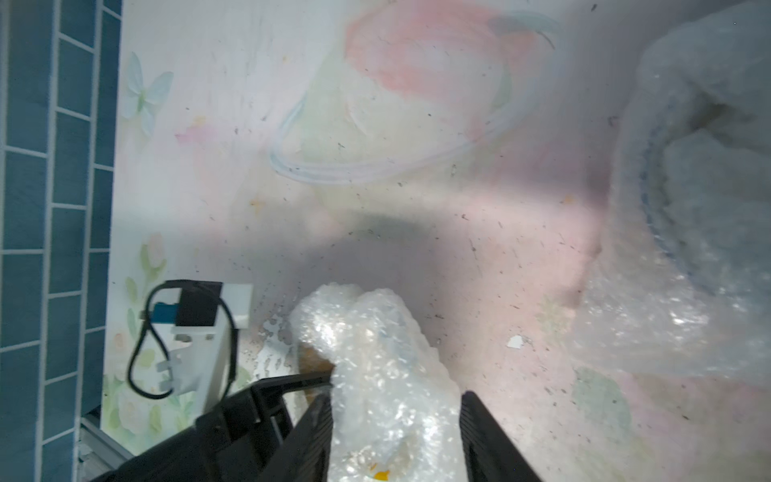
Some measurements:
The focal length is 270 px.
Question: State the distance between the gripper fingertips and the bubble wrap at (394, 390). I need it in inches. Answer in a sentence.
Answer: The distance from the fingertips to the bubble wrap at (394, 390) is 2.6 inches.

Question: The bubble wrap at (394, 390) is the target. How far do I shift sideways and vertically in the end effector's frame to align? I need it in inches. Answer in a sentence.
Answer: In the gripper's frame, pointing the fingers straight at the bubble wrap at (394, 390) calls for a shift of 0.2 inches to the right and 2.0 inches down.

